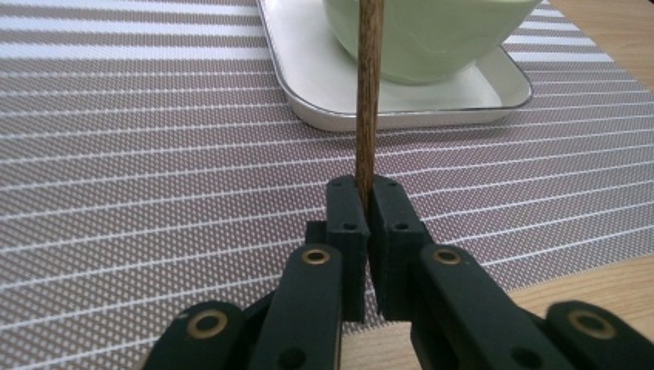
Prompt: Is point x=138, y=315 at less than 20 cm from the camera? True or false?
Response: True

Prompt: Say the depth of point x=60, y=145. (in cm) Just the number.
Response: 13.5

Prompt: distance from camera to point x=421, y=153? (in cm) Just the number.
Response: 17.4

